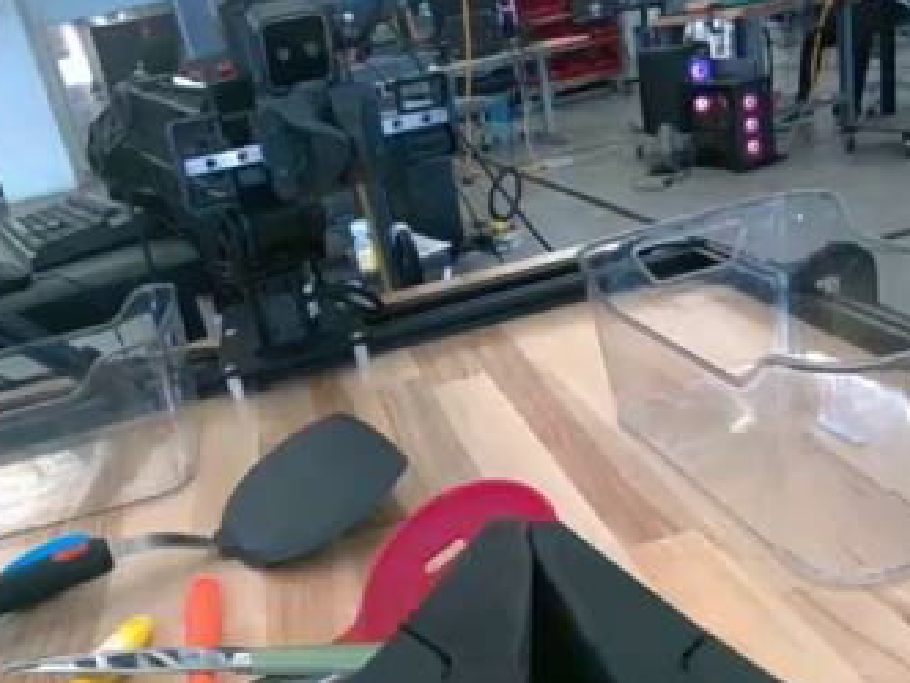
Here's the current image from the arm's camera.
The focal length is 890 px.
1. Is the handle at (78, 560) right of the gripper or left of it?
left
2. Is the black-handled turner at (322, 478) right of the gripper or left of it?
left
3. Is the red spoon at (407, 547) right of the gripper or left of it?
left
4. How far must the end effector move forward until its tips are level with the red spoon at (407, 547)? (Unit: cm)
around 25.8 cm
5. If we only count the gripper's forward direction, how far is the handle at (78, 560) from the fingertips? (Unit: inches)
around 12.2 in
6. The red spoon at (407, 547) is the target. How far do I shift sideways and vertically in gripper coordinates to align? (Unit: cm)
2.8 cm left, 14.7 cm down
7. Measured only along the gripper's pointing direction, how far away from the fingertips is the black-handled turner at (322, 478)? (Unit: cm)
around 36.6 cm
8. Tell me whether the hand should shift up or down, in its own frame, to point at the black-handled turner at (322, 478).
down
